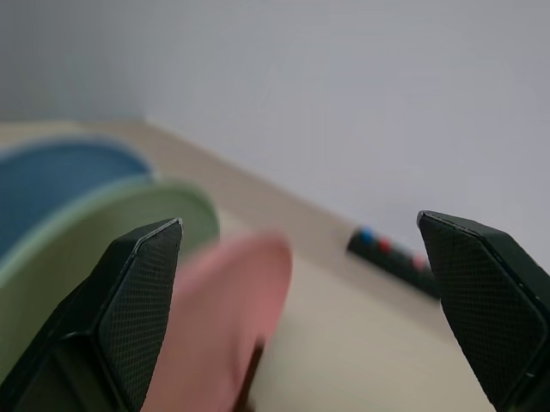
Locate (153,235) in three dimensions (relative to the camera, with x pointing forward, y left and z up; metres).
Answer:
(0.080, 0.028, -0.007)

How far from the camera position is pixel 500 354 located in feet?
0.21

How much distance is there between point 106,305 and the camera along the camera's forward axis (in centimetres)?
5.8

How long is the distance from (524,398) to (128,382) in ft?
0.24

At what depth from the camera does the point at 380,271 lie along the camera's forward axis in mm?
538

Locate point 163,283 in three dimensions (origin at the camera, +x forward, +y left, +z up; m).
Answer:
(0.084, 0.027, -0.019)

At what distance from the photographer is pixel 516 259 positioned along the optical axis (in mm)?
66

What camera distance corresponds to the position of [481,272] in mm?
70

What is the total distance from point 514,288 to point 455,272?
0.74 inches

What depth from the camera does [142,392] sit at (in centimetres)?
7.0

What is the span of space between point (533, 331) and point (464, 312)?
2.0cm

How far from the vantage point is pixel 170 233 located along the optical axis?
9.0 cm

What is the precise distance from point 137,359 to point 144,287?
0.56 inches

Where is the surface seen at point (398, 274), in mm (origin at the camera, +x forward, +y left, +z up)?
(522, -197, -106)

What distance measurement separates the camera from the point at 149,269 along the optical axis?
75 mm

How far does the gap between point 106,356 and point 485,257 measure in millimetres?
75

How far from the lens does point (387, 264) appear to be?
52.8 cm
